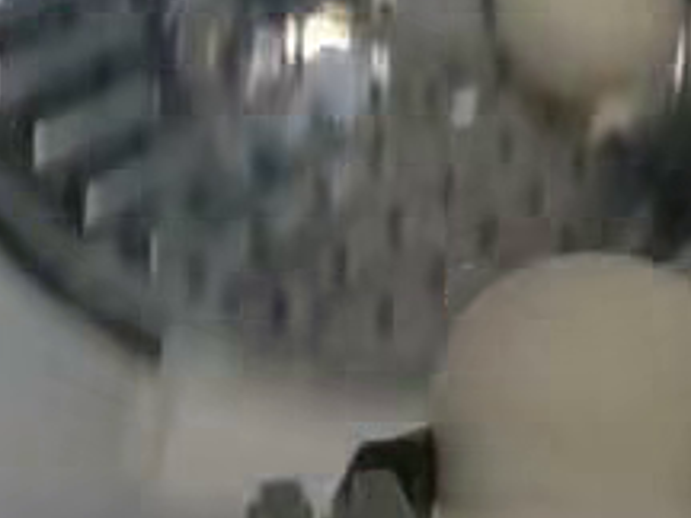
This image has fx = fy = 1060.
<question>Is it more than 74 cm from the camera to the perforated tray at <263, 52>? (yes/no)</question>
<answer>no</answer>
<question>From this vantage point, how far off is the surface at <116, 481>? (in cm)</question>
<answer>47.9 cm, roughly.</answer>
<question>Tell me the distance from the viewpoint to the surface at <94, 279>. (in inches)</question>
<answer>Its depth is about 13.1 in.</answer>
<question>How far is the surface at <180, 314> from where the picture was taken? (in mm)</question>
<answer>Roughly 342 mm from the viewpoint.</answer>
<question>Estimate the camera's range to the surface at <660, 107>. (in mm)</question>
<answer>About 386 mm.</answer>
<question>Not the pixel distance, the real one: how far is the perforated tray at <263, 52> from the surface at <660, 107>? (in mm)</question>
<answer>Close to 147 mm.</answer>
